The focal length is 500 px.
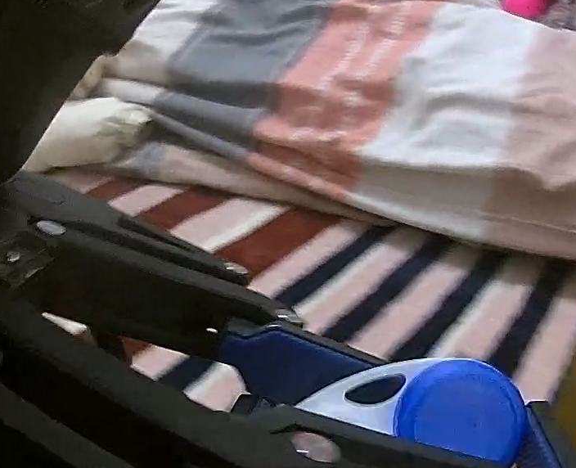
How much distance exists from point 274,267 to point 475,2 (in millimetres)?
528

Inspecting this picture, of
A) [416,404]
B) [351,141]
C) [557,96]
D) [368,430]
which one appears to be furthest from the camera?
[351,141]

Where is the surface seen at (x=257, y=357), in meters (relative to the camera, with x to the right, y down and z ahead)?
(-0.008, 0.028, 0.114)

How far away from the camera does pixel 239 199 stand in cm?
68.5

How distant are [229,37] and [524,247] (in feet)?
1.743

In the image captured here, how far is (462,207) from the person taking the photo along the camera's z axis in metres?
0.527

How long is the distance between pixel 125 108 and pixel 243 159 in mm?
231

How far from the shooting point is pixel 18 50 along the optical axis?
75 mm

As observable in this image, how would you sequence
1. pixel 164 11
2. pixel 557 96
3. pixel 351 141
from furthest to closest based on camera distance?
pixel 164 11 > pixel 351 141 > pixel 557 96

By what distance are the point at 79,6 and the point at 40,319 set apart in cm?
5.5

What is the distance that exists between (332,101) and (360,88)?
0.127ft

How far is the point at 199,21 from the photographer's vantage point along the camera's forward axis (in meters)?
0.768

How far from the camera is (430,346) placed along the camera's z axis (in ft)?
1.393

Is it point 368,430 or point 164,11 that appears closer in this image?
point 368,430

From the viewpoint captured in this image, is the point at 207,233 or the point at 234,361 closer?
the point at 234,361

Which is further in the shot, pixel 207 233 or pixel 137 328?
pixel 207 233

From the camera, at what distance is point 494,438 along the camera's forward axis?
0.095 meters

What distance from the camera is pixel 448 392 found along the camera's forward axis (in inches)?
3.98

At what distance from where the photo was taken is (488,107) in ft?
1.730

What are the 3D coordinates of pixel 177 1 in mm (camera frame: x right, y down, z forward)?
(-207, -403, 803)

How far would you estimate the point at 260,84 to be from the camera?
67.1 cm

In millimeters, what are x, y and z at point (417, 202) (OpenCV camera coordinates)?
(146, -37, 561)

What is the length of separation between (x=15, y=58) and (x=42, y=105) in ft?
0.073
